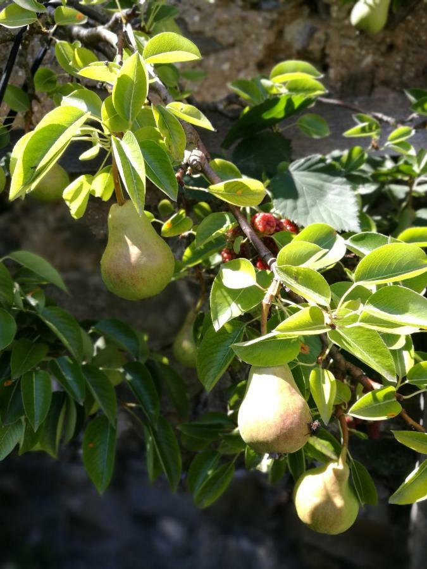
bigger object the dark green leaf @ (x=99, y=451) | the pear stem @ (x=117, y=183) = The dark green leaf
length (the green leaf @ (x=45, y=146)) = 8.6 cm
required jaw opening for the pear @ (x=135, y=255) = 5.8 cm
